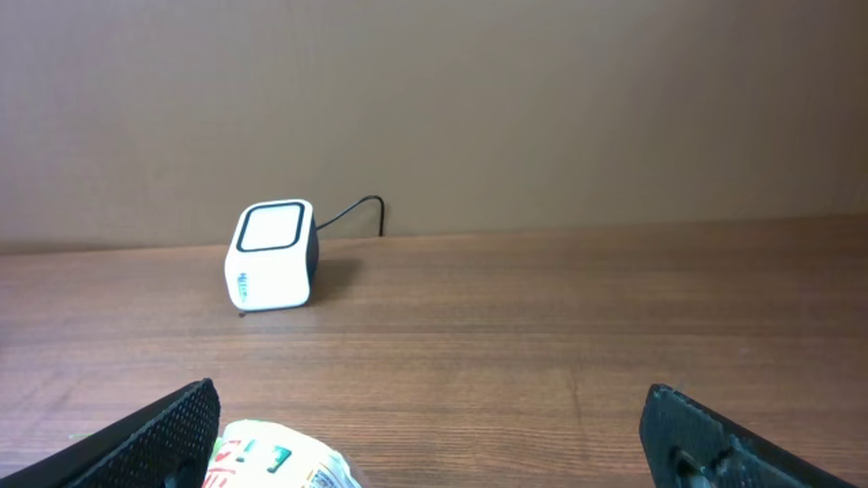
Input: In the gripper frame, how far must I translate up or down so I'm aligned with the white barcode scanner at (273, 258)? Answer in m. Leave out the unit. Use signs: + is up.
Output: -0.140
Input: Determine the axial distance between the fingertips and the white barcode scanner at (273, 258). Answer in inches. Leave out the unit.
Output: 13.7
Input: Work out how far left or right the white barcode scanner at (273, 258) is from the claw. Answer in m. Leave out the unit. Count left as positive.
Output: +0.171
